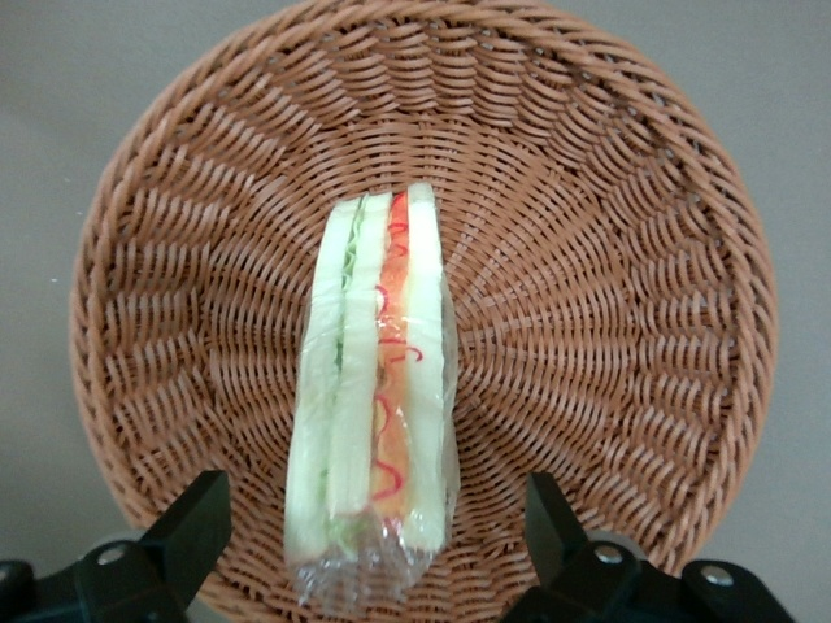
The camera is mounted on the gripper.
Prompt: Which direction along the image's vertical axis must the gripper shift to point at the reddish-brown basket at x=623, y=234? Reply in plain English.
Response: Up, in the image.

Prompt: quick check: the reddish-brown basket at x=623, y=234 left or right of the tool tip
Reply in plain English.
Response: Should be right.

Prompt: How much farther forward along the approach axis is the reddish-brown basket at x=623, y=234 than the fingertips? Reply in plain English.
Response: About 3.5 inches, forward only.

